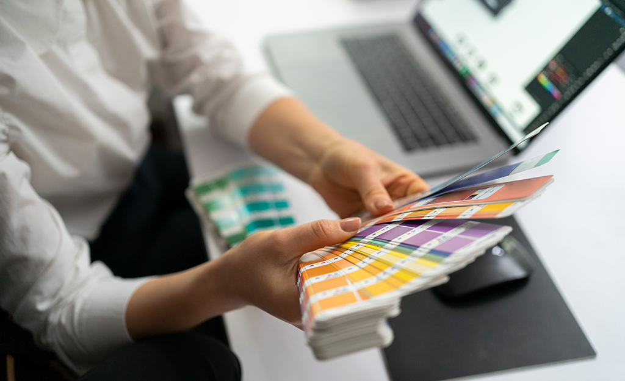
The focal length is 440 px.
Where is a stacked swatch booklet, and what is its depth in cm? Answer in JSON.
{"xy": [406, 254], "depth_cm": 29.2}
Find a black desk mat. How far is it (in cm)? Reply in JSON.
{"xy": [485, 329], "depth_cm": 45.8}
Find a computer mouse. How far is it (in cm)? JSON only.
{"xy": [490, 270], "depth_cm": 47.5}
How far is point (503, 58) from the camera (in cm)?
59.8
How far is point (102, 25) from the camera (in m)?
0.52
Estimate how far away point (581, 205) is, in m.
0.56
